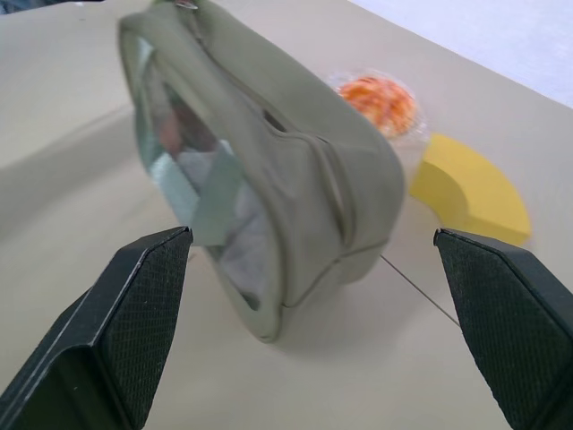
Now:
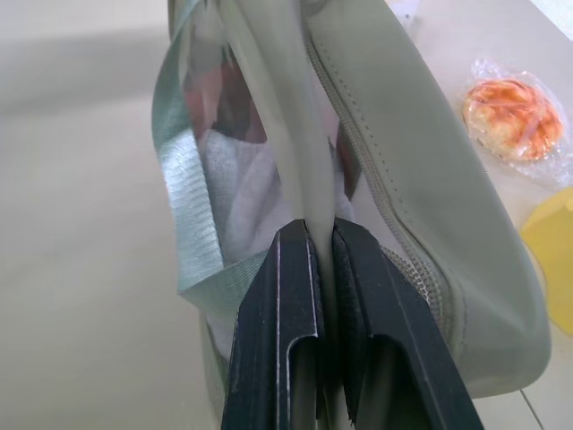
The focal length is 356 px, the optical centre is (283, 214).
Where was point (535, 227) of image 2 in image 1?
[412, 183]
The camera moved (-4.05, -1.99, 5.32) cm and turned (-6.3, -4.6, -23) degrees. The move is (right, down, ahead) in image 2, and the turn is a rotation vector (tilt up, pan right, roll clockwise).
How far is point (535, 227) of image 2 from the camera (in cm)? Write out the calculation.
In image 1: (412, 183)
Lens distortion: small
Without the rotation = (412, 183) rotated by (6.3, 4.6, 23) degrees = (456, 204)
Parallax in x = 456 − 535 = -79 px
Pixels from centre = 456 − 283 = 173 px
Depth = (focal length × move right − pixels from centre × move ahead) ÷ parallax = (356 × (-4.05) − 173 × 5.32) ÷ (-79) = (-1441.8 − 920.36) ÷ (-79) = -2362.16 ÷ (-79) = 29.9 cm
